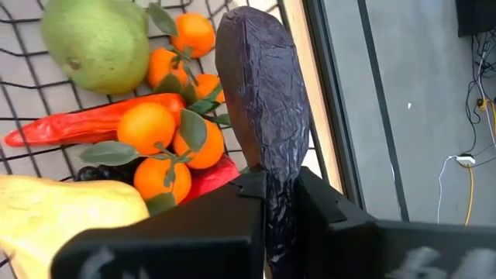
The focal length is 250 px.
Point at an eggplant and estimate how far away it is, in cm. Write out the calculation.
Pixel: (257, 64)
Opposite edges: (243, 149), (309, 132)
Size in the image = √((309 − 243)² + (149 − 132)²) = 68 px
Physical size ≈ 2.7 cm
Distance from the camera = focal length × physical size ÷ size in the image = 250 × 2.7 ÷ 68 = 9.9 cm
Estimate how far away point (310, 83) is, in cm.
34.8
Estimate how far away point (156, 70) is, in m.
0.230
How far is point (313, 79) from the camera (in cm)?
35.0
